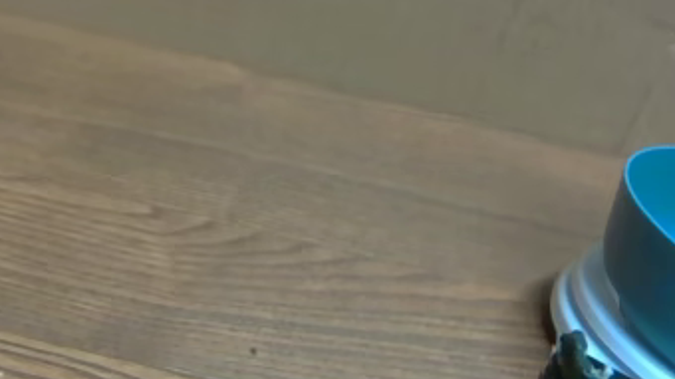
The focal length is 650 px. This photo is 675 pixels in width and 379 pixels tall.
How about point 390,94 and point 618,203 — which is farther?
point 390,94

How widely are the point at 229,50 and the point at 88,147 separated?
0.706ft

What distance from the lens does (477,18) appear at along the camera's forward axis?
1.931 ft

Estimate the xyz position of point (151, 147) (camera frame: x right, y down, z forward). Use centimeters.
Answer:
(-13.2, -2.9, 44.4)

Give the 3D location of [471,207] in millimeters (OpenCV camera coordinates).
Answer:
(96, 12, 494)

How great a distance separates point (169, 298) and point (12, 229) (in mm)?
98

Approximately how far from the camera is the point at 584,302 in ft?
1.214

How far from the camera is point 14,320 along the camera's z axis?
0.947 feet

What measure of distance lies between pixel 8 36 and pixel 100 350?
364 millimetres

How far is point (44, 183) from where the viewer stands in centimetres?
37.6

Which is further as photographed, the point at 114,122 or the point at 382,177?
the point at 382,177

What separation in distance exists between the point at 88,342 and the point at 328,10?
38.7 cm

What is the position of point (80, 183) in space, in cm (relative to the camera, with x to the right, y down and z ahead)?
(-16.1, -0.3, 38.6)

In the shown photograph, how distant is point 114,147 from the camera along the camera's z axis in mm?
430

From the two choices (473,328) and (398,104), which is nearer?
(473,328)

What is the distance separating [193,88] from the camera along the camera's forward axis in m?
0.539

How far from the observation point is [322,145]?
0.514 metres

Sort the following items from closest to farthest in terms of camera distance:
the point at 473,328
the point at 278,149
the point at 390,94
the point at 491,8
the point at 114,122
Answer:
1. the point at 473,328
2. the point at 114,122
3. the point at 278,149
4. the point at 491,8
5. the point at 390,94

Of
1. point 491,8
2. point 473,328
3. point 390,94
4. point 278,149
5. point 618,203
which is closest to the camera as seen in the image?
point 618,203

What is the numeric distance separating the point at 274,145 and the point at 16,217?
0.671ft

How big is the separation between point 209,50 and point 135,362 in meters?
0.373

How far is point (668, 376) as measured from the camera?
0.334 metres

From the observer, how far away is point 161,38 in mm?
590
